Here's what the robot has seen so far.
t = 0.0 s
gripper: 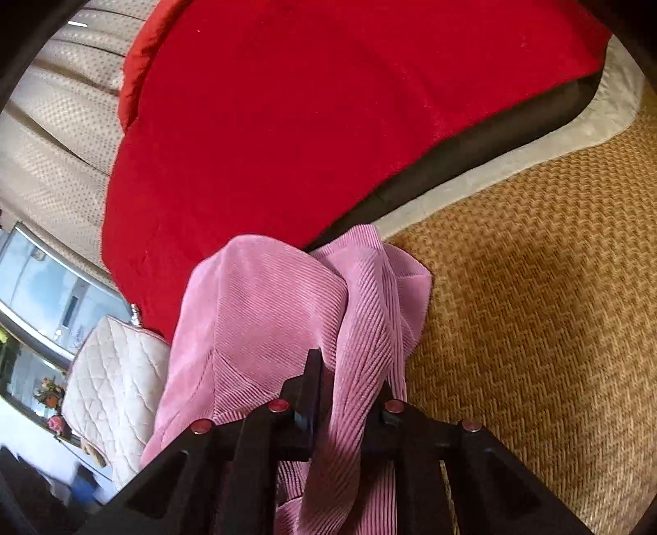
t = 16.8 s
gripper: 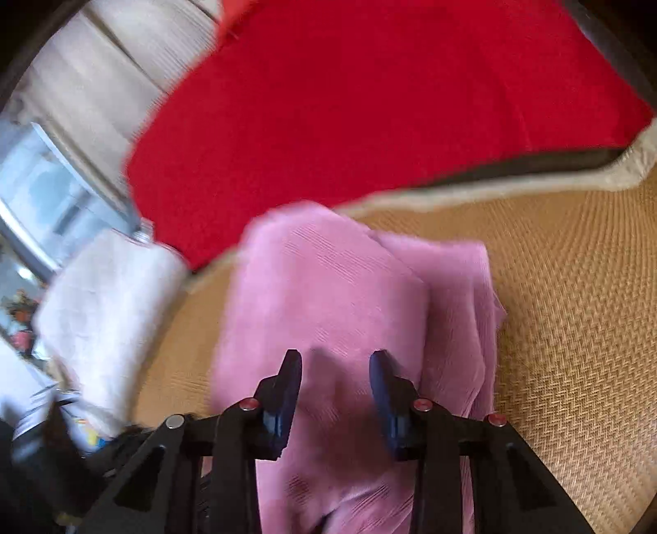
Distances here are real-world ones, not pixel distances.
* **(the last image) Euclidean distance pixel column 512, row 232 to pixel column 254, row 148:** 41.2 centimetres
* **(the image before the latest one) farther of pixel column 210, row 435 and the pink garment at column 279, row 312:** the pink garment at column 279, row 312
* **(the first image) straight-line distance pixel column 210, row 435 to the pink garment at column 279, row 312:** 8.2 centimetres
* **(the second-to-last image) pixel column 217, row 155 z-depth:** 25.4 centimetres
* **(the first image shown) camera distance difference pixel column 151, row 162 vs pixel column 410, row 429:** 22.5 centimetres
